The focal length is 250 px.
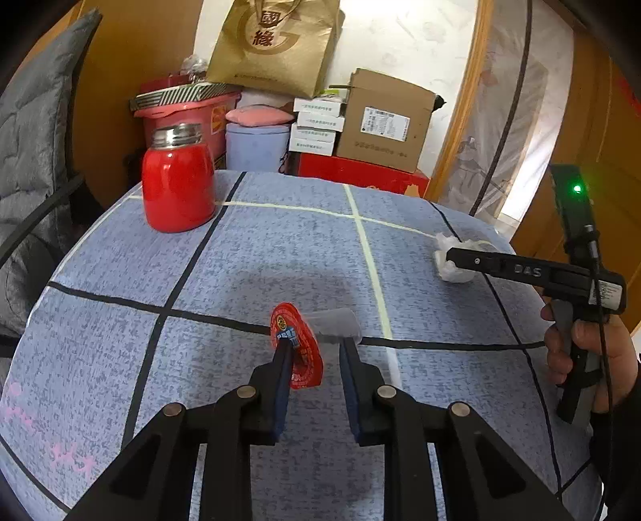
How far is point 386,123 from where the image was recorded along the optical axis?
0.545 meters

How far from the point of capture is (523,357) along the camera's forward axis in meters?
0.167

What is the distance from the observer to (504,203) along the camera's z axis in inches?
42.06

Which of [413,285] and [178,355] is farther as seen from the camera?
[413,285]

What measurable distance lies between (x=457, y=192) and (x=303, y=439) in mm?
1343

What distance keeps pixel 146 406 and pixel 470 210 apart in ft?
4.872

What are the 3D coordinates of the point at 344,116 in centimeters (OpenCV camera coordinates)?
(7.0, -42.8, 54.1)

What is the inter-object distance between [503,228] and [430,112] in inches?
42.34

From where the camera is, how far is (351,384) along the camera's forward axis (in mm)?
85

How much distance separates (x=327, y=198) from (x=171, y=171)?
196 millimetres

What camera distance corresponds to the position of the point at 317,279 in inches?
7.77

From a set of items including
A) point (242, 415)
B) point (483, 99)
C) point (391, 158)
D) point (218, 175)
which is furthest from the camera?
point (483, 99)

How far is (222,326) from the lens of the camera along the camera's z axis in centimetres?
14.9

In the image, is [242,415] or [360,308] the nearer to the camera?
[242,415]

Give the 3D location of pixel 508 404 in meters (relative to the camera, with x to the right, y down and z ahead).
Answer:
(0.151, 0.099, 0.132)

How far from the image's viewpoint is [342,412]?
123 millimetres

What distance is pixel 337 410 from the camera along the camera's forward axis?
0.124 metres

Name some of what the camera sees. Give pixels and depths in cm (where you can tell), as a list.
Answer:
- blue tablecloth [281, 249]: 21.7 cm
- metal lid [177, 136]: 17.4 cm
- tissue wad [453, 273]: 21.8 cm
- grey padded chair [32, 120]
- red lid [299, 353]: 11.6 cm
